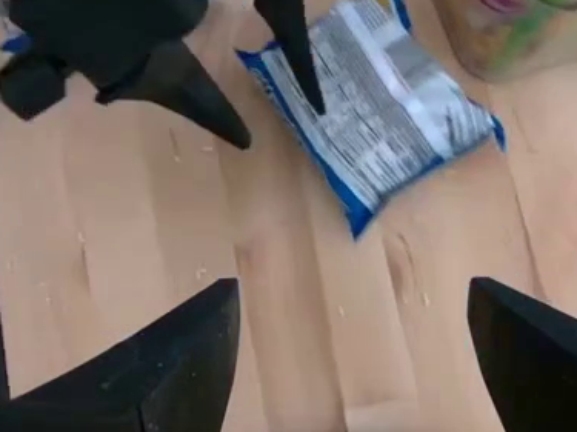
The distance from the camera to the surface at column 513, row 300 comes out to 9 cm.
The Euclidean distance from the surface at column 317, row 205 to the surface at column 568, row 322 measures 24 cm.
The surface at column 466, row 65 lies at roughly 32 cm from the camera.
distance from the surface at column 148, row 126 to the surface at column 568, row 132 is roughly 28 cm
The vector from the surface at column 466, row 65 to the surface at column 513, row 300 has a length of 27 cm.
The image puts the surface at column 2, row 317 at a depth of 31 cm.
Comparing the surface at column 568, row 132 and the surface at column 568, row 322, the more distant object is the surface at column 568, row 132.
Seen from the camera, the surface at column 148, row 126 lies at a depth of 33 cm.
